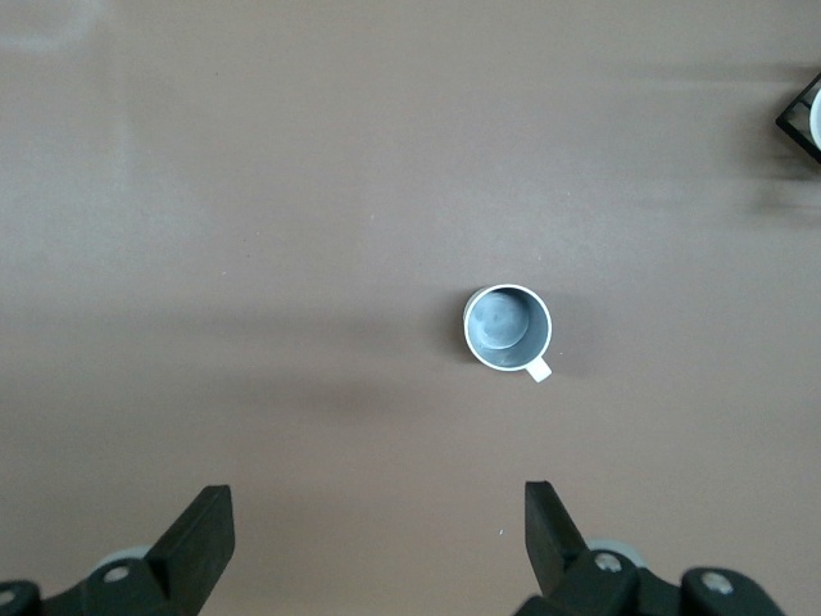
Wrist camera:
The fingertips would come level with the cup located at column 508, row 327 after a forward move of 16.1 inches.
Compared with the jaws, the cup located at column 508, row 327 is off to the right.
